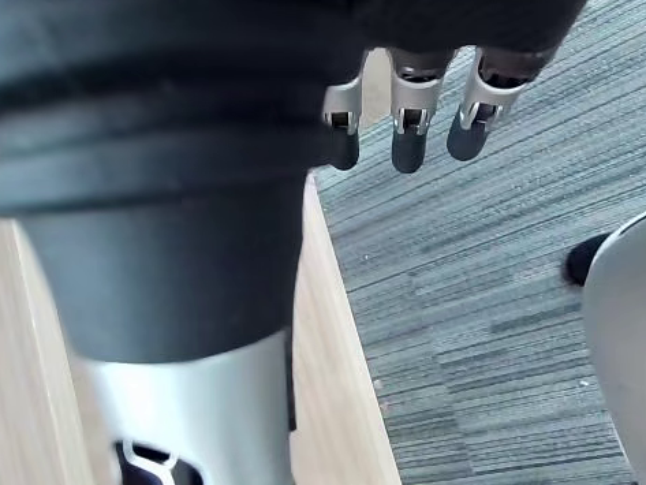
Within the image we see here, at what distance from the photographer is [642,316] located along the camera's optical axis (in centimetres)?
13.9

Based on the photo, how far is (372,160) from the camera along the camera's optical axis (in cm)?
65.8

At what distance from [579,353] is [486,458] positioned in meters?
0.193

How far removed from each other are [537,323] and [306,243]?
1.146ft

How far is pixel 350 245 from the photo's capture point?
670 millimetres

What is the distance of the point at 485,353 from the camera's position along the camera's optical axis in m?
0.554

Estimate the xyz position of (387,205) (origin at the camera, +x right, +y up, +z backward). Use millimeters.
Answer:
(101, 57, -640)

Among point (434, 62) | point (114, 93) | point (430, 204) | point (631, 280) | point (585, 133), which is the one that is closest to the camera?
point (114, 93)

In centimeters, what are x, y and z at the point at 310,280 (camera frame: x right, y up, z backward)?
(-1.8, -6.0, -63.9)

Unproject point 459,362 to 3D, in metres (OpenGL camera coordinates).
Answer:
(0.196, -0.173, -0.571)

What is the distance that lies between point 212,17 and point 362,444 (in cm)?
62.4

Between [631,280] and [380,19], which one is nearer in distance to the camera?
[380,19]

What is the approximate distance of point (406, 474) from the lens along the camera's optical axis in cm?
60.0

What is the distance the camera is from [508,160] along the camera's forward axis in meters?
0.551

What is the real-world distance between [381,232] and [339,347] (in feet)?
0.619

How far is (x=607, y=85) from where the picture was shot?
497mm

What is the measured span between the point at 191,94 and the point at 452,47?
51 mm

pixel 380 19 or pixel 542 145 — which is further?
pixel 542 145

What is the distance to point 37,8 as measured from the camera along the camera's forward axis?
0.039 m

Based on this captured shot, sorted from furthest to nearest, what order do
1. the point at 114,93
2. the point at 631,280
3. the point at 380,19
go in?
1. the point at 631,280
2. the point at 380,19
3. the point at 114,93

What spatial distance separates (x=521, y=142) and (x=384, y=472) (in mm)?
501

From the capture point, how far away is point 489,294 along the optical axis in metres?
0.555

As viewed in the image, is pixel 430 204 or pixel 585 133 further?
pixel 430 204
